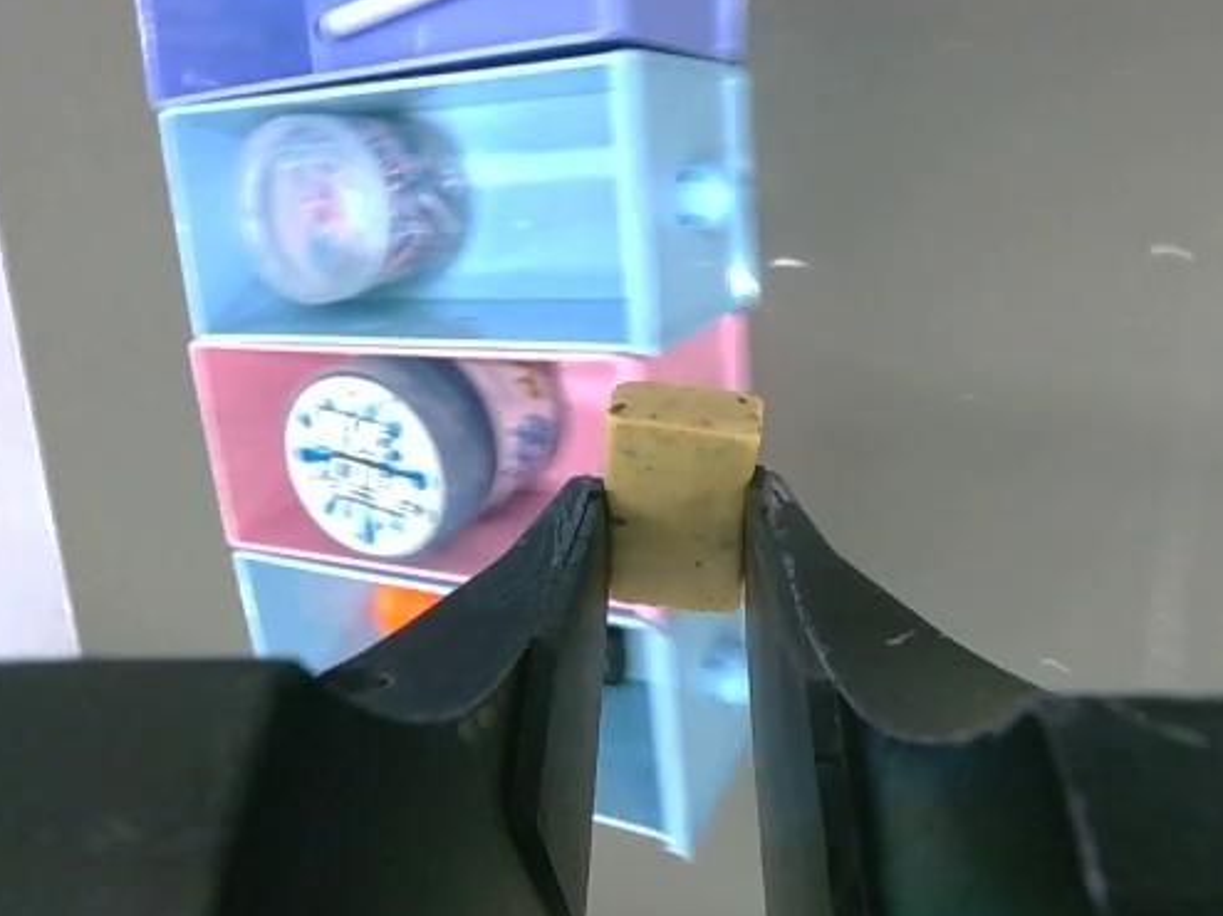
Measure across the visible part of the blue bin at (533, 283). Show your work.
Physical span ≈ 18.3 cm
Edges: (178, 231), (751, 194)
Apparent span = sqrt((751 - 178)^2 + (231 - 194)^2) = 574 px
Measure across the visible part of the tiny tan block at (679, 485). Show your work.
Physical span ≈ 3.3 cm
Edges: (667, 605), (689, 388)
Apparent span = sqrt((689 - 667)^2 + (605 - 388)^2) = 218 px
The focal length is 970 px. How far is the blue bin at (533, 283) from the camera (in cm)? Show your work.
Depth = focal length * physical span / apparent span = 970 * 18.3 / 574 = 30.9 cm
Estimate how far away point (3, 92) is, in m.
0.443
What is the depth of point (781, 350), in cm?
31.0
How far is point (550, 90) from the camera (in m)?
0.306
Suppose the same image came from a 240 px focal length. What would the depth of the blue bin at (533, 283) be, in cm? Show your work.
Depth = focal length * physical span / apparent span = 240 * 18.3 / 574 = 7.7 cm
